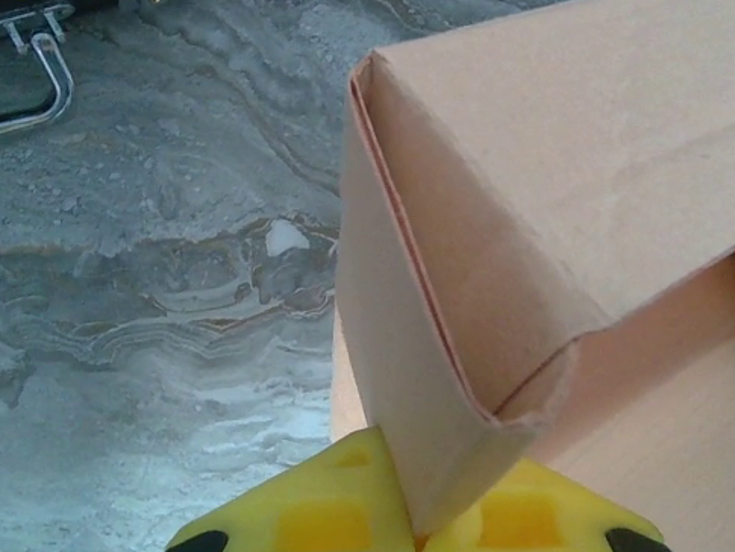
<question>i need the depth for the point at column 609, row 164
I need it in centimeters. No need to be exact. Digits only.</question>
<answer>6</answer>
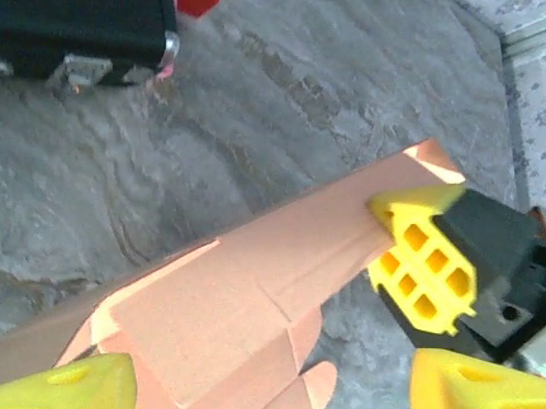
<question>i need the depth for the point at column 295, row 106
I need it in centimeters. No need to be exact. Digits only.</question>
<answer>43</answer>
